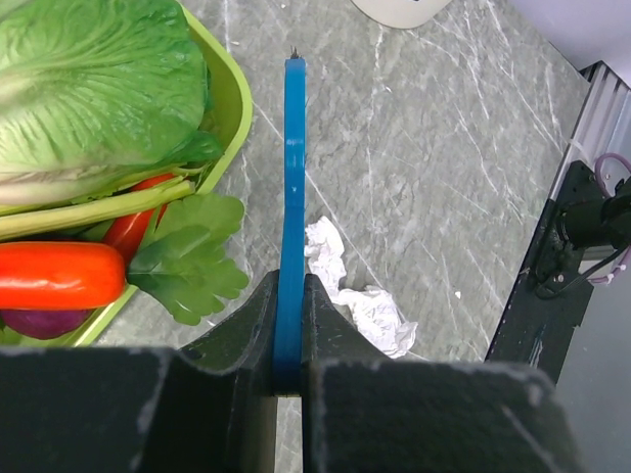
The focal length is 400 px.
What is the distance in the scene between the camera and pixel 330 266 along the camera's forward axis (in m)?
0.41

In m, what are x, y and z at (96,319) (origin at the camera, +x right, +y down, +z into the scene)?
(-0.152, 0.057, 0.274)

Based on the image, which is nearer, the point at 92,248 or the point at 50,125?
the point at 50,125

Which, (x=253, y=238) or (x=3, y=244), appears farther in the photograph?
(x=253, y=238)

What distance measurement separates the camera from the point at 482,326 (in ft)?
1.62

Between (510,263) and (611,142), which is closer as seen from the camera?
(510,263)

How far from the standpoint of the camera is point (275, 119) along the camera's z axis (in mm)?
426

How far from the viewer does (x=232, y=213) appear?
303mm

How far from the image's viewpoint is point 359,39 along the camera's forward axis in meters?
0.48

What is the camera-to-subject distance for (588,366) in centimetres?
55.0

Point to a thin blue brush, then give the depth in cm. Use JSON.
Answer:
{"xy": [290, 182], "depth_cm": 15.0}

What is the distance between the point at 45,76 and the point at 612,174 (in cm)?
71.6

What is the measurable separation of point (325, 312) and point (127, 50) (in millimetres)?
208

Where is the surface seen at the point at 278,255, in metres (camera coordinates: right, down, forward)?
(-0.038, 0.020, 0.410)

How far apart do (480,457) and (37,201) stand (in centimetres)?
30.9

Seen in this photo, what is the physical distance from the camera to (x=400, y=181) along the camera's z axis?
475mm

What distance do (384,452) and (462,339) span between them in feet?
1.62

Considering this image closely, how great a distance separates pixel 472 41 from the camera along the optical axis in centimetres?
54.5
